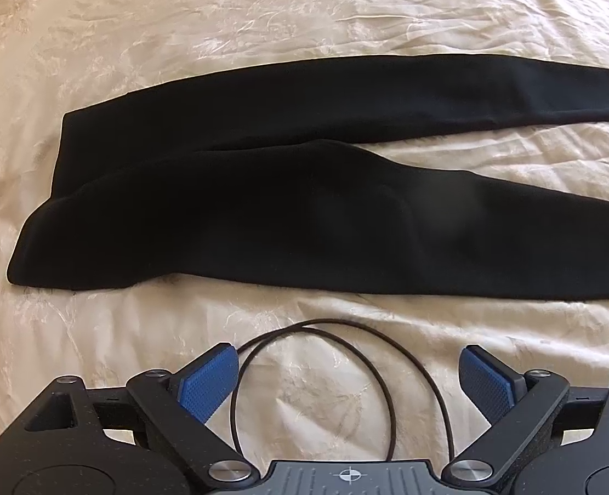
Input: Depth to the cream embroidered bedspread at <353, 2>, please.
Output: 537 mm
Input: The point at <330, 160> — depth?
Output: 399 mm
Input: Is the point at <205, 274> or is the point at <319, 116> the farther one from the camera?
Output: the point at <319, 116>
Input: Guess how far the point at <449, 421> is from the lens.
Output: 285 mm
Input: What depth would a depth sensor at the camera report for the point at <593, 280>?
Output: 316 mm
